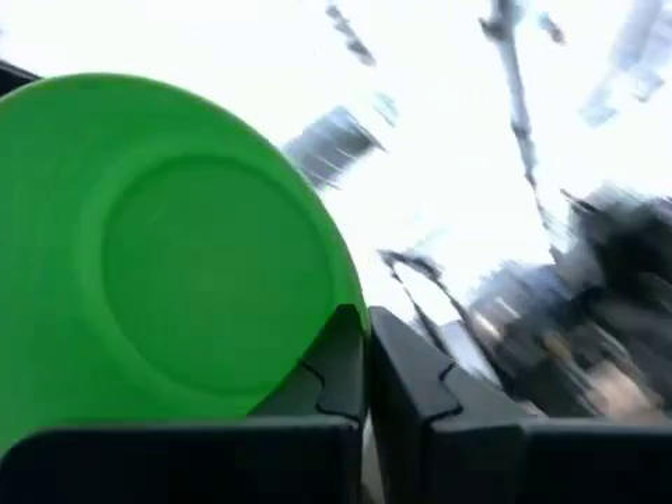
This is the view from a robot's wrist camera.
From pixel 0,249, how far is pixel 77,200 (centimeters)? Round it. 3 cm.
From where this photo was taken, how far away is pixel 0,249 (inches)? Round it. 5 in.
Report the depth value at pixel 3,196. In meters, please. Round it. 0.13 m.
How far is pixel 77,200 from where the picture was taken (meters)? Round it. 0.14 m.
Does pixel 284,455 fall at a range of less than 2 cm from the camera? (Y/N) N.
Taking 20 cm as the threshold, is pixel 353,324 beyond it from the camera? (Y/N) N.
